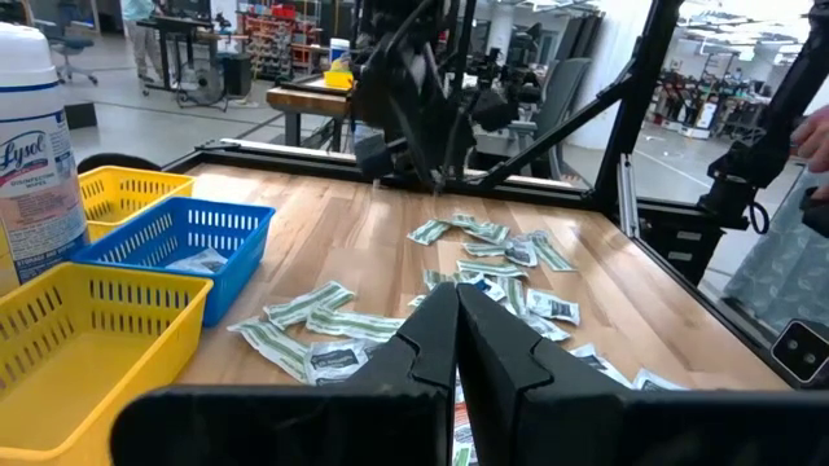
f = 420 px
If the picture stays fixed, which way must the frame move to put the pale green-and-white strip packet at x=289, y=312 in the centre, right or left?
=> Left.
If the picture stays fixed, which way must the frame move to put the blue bin at x=188, y=224 in the centre, left or right?
=> Left.
To keep clear of the pale green-and-white strip packet at x=289, y=312, which way should the gripper head, left or right, from the camera's view?
=> Right.
